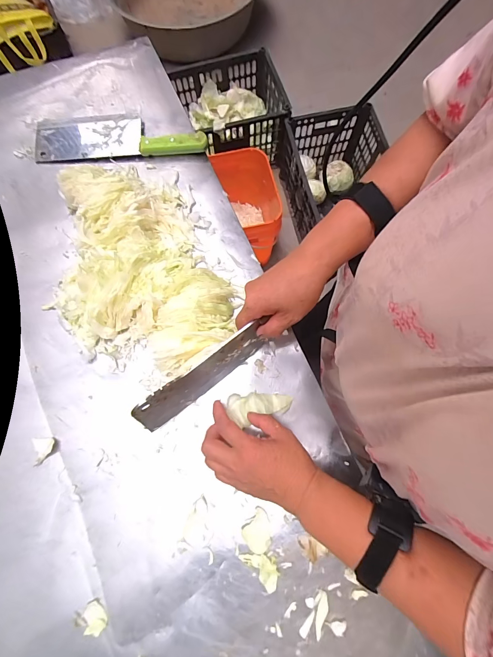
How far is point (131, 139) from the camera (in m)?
0.515
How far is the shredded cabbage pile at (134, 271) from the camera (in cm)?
45.0
